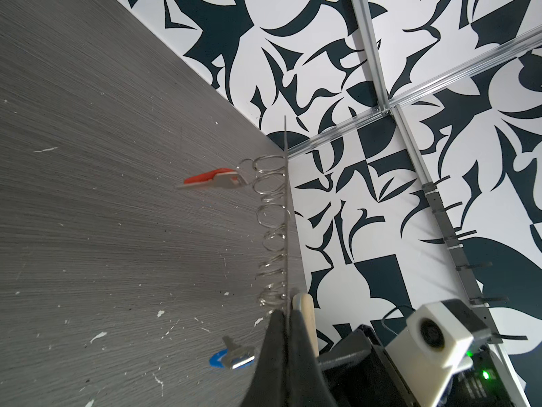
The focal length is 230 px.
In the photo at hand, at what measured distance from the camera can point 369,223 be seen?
0.76 metres

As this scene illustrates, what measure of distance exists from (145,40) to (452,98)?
890 millimetres

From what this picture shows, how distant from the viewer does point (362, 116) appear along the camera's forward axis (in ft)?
2.74

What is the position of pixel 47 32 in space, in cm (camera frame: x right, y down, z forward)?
(-30.3, -21.8, 32.1)

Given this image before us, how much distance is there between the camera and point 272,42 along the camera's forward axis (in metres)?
0.57

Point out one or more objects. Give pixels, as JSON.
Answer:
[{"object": "keyring", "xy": [268, 216]}]

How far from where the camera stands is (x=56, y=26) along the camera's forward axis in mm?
333

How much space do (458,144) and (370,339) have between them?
721 millimetres

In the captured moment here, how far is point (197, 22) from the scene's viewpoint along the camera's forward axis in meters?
0.51

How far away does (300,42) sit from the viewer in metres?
0.58

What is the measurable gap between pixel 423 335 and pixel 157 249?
35.2 cm

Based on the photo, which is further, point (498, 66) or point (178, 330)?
point (498, 66)

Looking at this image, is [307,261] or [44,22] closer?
[44,22]

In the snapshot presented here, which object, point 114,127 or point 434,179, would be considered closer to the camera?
point 114,127

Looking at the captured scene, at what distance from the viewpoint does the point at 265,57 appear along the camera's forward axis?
1.976 ft

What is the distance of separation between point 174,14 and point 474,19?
763 mm

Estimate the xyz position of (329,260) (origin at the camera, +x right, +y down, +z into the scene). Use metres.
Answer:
(0.212, 0.191, 0.811)

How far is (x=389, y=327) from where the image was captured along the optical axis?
66.1 centimetres
